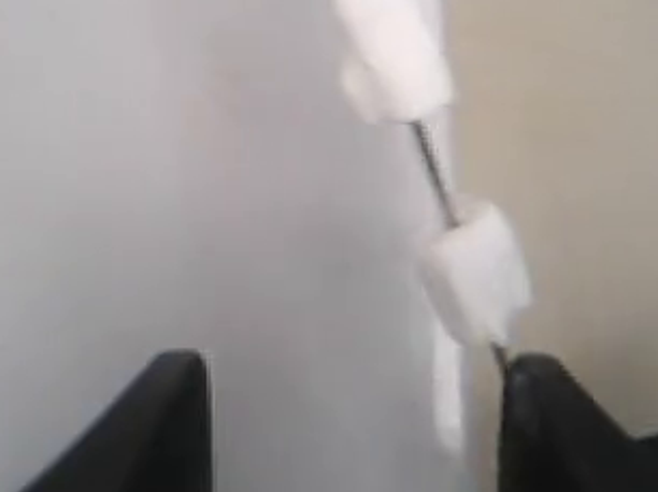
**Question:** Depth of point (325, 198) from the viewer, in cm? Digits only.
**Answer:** 31.5

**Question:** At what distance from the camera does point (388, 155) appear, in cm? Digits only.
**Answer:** 34.1

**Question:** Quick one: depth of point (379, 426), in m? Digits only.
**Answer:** 0.319

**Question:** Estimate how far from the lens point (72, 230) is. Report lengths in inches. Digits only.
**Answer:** 9.7

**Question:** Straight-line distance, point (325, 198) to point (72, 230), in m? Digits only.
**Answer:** 0.090

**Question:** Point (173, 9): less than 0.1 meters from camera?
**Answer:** No.

